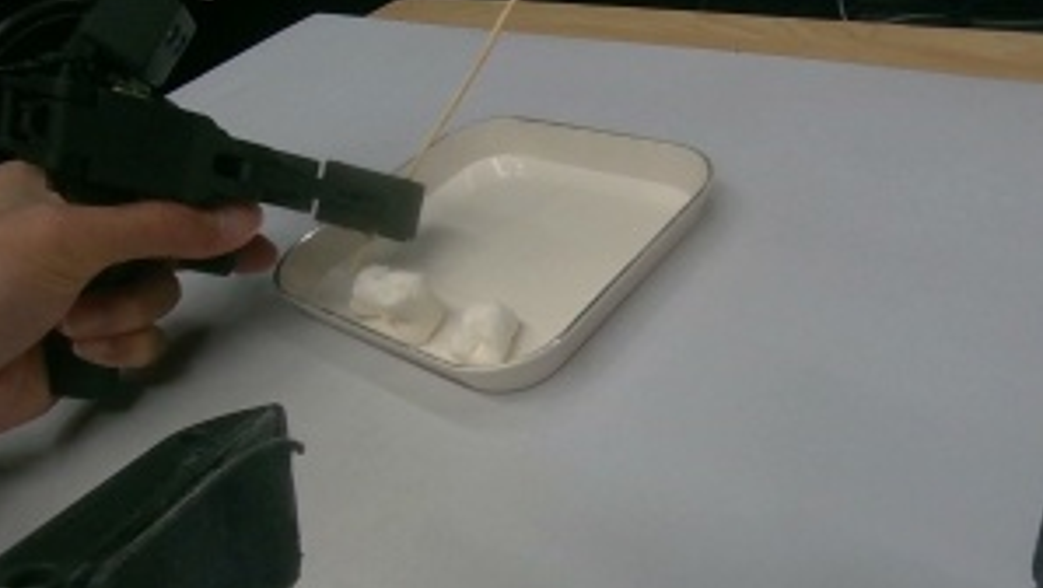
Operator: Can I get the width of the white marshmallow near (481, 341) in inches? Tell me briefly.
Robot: About 0.8 inches, judging by the image.
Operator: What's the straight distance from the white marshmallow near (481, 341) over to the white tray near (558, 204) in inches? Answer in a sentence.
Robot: It's about 4.1 inches.
